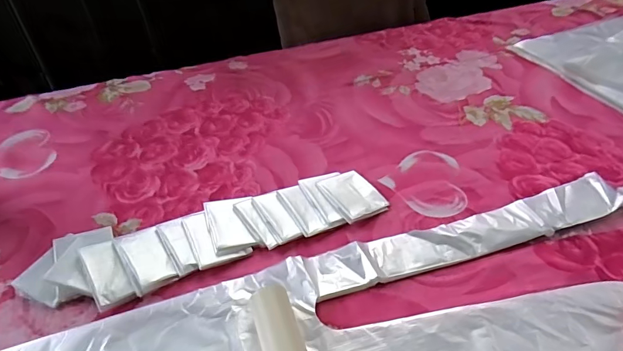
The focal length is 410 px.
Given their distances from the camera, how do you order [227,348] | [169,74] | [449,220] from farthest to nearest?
[169,74] > [449,220] > [227,348]

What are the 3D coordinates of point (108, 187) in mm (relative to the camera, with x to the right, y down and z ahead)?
(-287, 17, 579)

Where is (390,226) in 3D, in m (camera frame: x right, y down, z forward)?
(0.098, 0.063, 0.509)

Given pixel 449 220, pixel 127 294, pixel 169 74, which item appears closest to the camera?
pixel 127 294

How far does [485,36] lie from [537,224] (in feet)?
1.714

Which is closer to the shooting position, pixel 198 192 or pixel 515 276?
pixel 515 276

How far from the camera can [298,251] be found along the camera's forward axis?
1.594 feet

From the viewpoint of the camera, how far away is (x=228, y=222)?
1.679ft

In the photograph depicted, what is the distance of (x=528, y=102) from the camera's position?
685 mm

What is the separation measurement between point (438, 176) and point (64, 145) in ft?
1.888

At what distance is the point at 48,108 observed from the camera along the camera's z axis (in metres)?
0.728

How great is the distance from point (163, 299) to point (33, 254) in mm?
189

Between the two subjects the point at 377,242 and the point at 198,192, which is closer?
the point at 377,242

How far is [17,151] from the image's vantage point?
64.1 centimetres

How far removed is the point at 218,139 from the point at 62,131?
10.40 inches

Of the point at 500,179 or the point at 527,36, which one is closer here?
the point at 500,179

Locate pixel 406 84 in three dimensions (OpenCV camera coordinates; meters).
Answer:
(0.174, -0.167, 0.749)

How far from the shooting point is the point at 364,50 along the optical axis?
2.773 feet

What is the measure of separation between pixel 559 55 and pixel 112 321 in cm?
85.5

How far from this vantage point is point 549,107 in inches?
26.63

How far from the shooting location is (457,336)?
1.300 feet

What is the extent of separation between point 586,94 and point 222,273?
65.2cm

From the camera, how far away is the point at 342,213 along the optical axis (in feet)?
1.680
